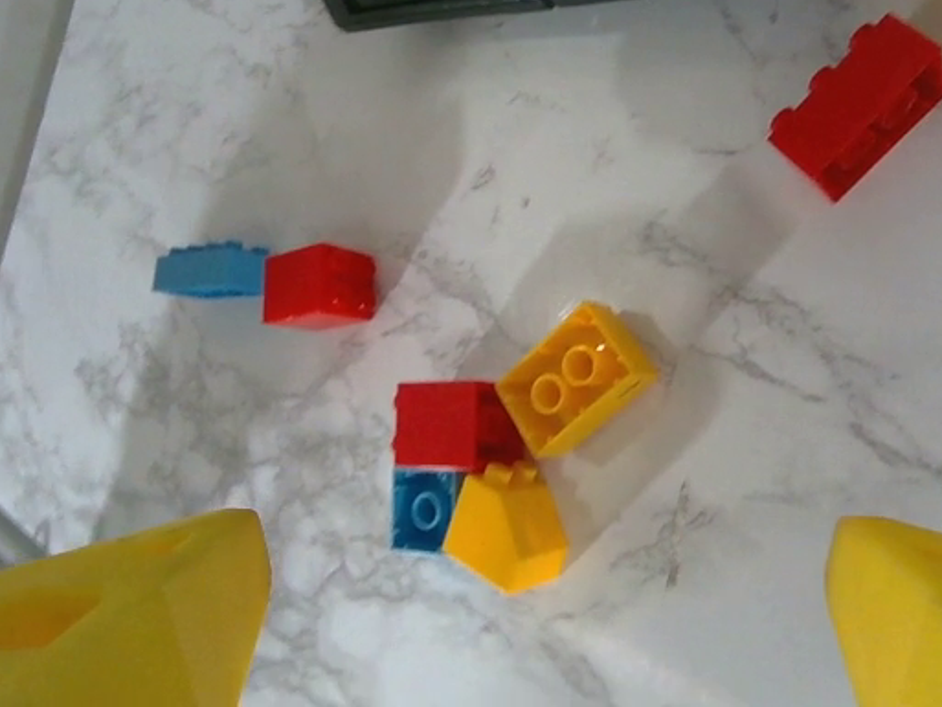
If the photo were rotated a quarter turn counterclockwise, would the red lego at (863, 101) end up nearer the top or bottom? top
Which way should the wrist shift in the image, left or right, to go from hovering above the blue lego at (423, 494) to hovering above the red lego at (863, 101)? right
